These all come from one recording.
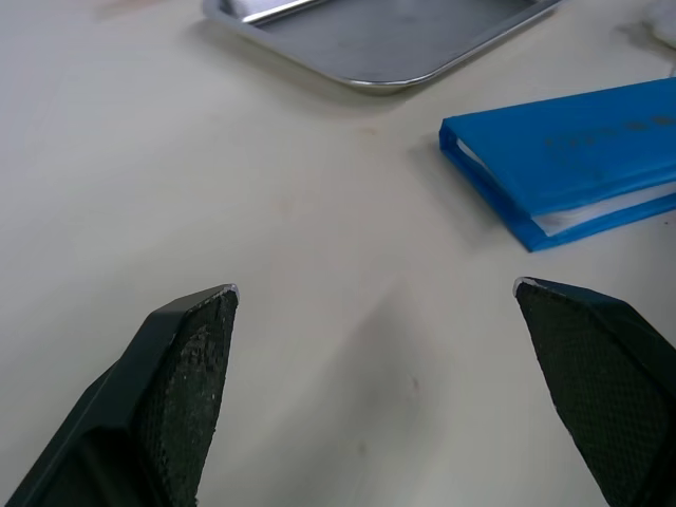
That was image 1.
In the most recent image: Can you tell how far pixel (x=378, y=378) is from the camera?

0.145m

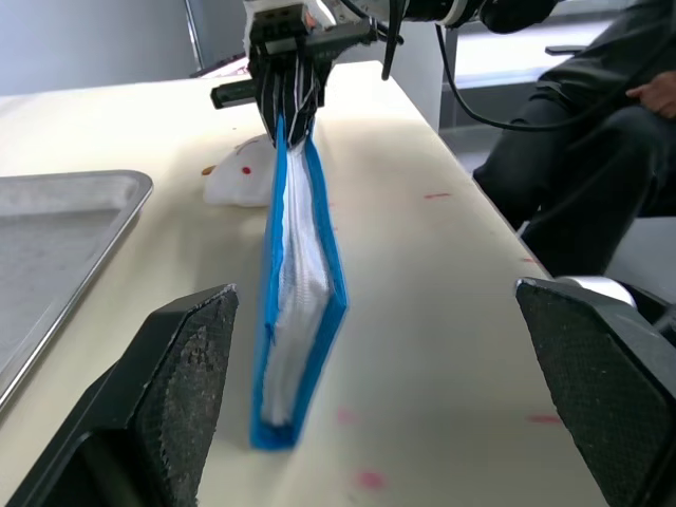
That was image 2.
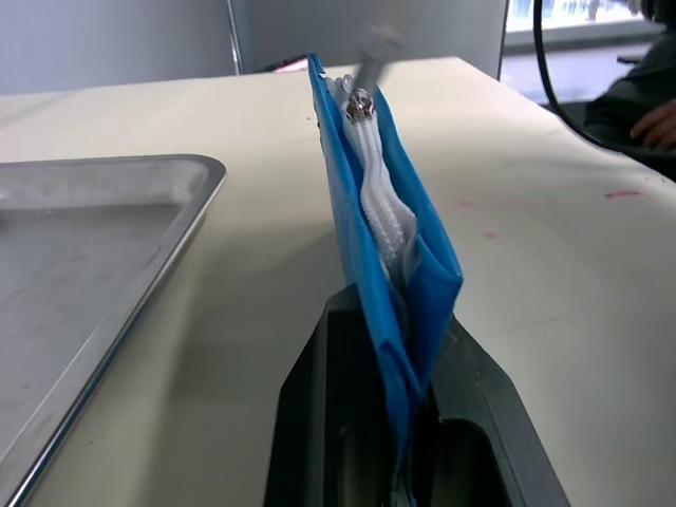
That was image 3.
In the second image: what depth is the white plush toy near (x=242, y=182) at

0.321m

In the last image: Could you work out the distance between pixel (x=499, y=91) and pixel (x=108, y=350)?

0.464m

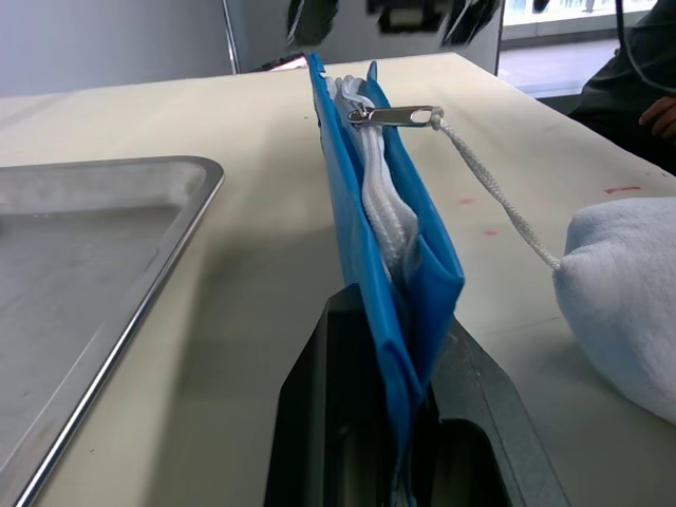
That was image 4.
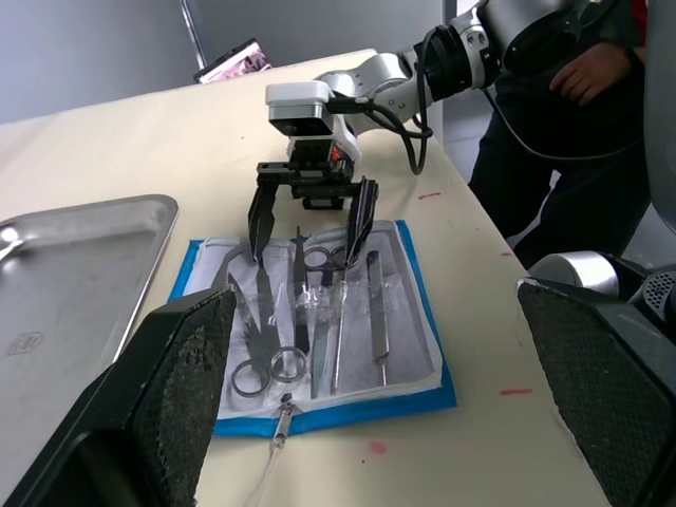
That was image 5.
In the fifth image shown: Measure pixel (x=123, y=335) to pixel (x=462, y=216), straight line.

0.274m

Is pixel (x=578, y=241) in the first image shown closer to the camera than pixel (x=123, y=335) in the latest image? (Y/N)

Y

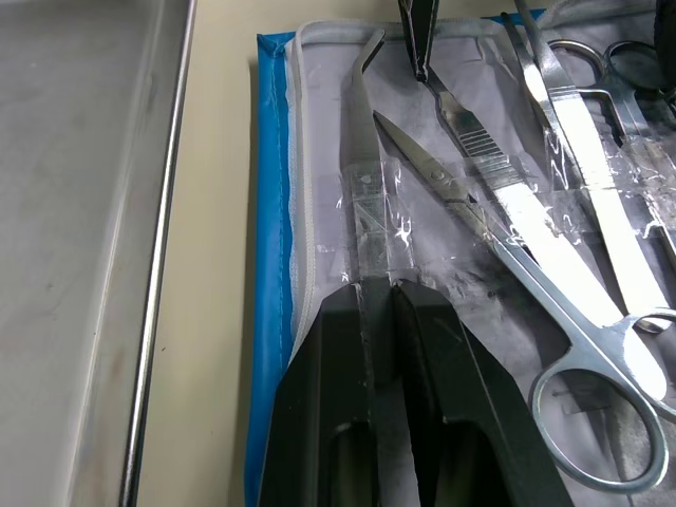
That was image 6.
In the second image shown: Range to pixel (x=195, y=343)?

0.075m

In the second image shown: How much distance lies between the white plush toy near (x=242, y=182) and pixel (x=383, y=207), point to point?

0.111m

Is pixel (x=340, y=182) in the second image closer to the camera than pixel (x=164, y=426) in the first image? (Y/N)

N

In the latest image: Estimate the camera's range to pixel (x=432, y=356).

0.069m

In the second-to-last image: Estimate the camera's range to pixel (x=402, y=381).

0.233m

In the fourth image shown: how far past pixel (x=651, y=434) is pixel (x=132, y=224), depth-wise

0.144m

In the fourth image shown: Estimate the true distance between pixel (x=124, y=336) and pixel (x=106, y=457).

0.039m

